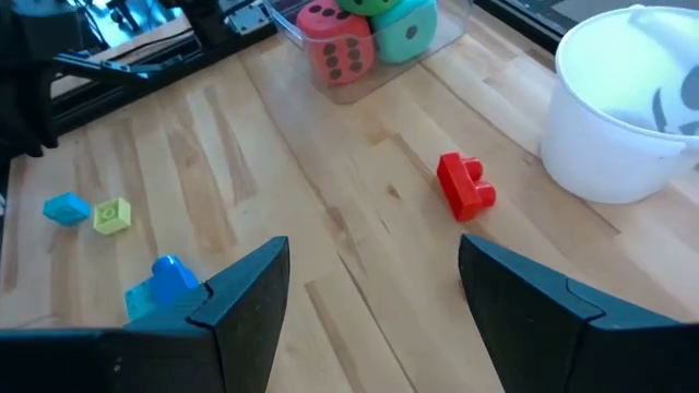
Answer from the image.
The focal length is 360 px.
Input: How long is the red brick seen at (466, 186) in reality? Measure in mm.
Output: About 65 mm, I think.
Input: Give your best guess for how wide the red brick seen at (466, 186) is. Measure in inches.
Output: Close to 1.8 in.
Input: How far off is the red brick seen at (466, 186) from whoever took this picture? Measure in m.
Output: Close to 0.335 m.
